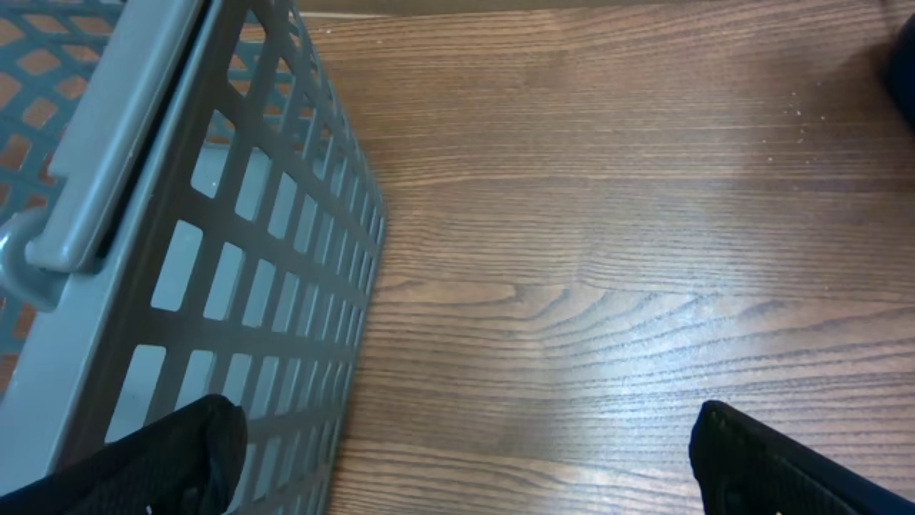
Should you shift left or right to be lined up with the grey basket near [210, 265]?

left

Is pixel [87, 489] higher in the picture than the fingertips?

no

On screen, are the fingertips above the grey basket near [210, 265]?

no

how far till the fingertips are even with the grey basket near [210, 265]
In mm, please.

57 mm

